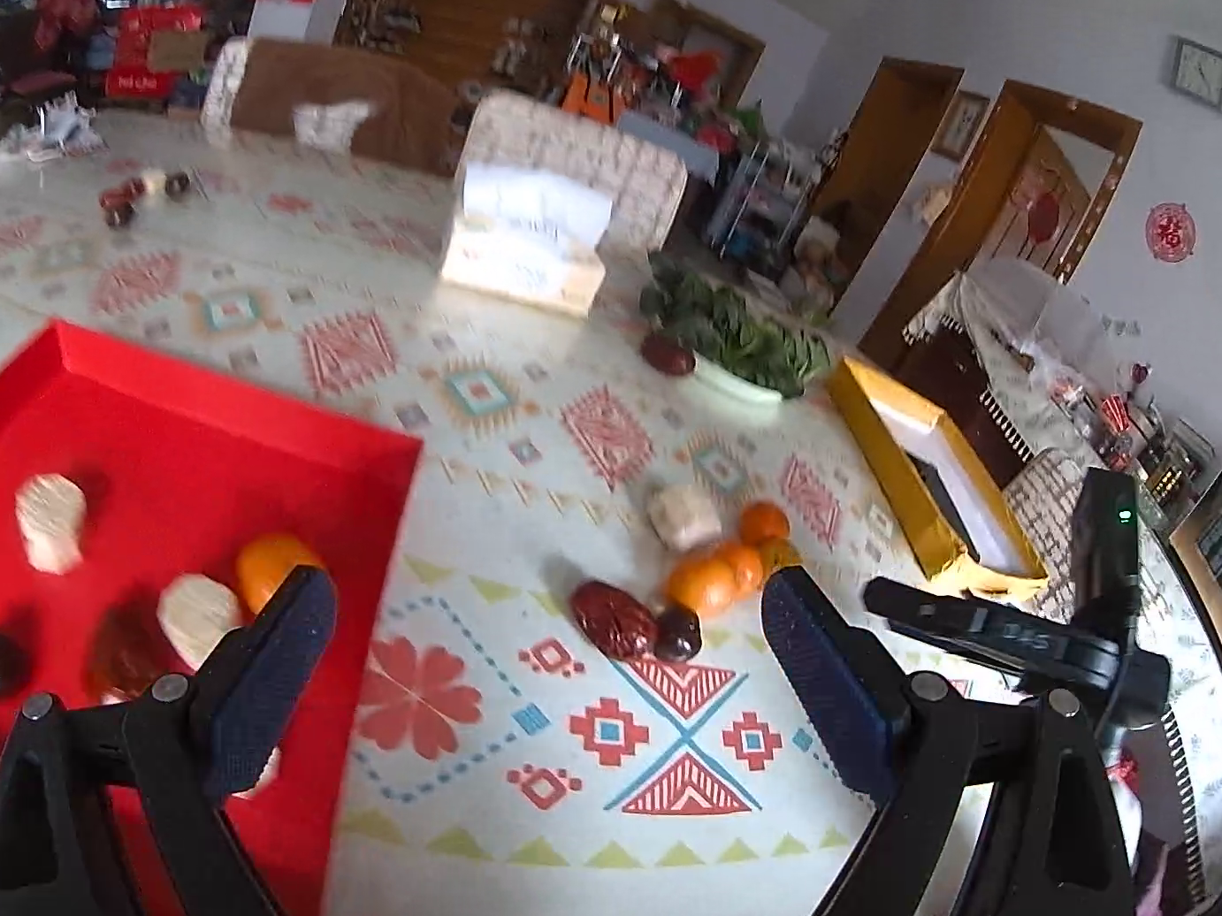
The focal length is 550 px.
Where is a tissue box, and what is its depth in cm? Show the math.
Position in the image: (495, 260)
Edges: (447, 244), (598, 288)
Span in the image = √((598 - 447)² + (288 - 244)²) = 157 px
Actual span ≈ 13.7 cm
Distance from the camera = focal length · actual span / span in the image = 550 · 13.7 / 157 = 48.0 cm
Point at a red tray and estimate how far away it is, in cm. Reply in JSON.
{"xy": [186, 460], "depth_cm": 22.5}
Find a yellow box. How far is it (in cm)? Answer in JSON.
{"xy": [912, 431], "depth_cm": 62.4}
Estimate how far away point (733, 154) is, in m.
3.63
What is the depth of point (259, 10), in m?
1.73
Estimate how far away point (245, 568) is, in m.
0.17
